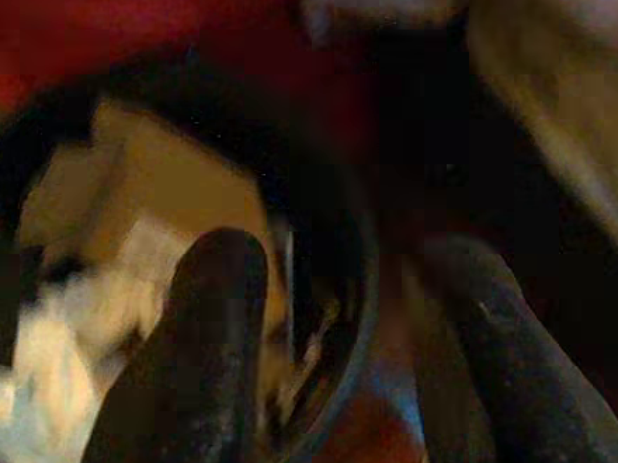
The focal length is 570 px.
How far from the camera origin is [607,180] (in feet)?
1.136

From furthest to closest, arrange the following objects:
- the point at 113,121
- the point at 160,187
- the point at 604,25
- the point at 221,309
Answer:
the point at 160,187 > the point at 113,121 > the point at 604,25 > the point at 221,309

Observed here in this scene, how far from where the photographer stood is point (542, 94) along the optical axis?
347 mm

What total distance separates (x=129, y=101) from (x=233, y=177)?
3.48 inches

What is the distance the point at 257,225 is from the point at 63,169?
14.1 centimetres

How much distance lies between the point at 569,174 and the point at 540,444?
0.349 m

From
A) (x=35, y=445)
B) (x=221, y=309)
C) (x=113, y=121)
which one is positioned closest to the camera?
(x=221, y=309)

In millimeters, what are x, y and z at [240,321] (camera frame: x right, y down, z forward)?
(-9, 12, 74)

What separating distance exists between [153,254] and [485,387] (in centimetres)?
42.4

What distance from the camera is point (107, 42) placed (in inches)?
13.01

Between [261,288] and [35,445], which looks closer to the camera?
[261,288]

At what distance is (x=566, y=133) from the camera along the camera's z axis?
35.0 cm

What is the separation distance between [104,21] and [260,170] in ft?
0.493

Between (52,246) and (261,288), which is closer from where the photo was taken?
(261,288)

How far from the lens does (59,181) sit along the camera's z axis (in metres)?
0.392

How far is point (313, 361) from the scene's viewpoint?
0.363m

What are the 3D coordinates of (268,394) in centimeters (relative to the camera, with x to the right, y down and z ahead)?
(-2.7, 10.8, 37.0)

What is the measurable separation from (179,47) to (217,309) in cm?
32.8

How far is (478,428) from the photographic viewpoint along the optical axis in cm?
6.5

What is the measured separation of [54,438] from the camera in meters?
0.346

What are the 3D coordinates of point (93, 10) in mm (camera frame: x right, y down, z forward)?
(-118, -121, 303)

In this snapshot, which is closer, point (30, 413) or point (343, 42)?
point (30, 413)

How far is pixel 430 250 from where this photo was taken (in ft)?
0.297
